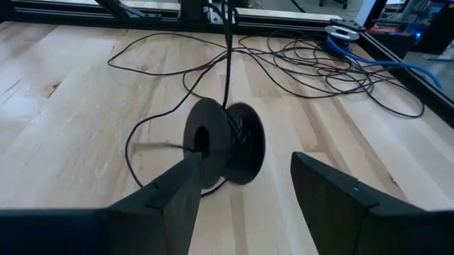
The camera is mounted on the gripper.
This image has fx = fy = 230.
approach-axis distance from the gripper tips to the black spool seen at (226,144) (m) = 0.05
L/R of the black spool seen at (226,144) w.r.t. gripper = left
